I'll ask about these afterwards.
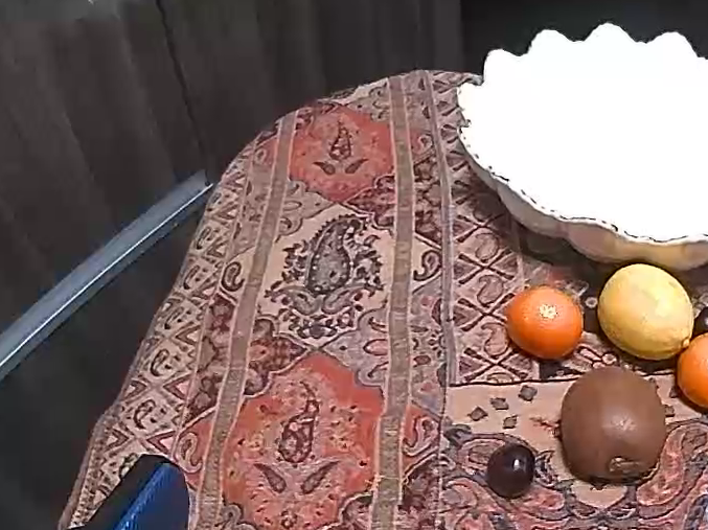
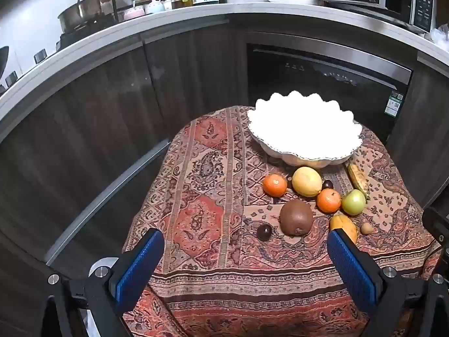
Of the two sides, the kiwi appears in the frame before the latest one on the right.
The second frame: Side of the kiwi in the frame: right.
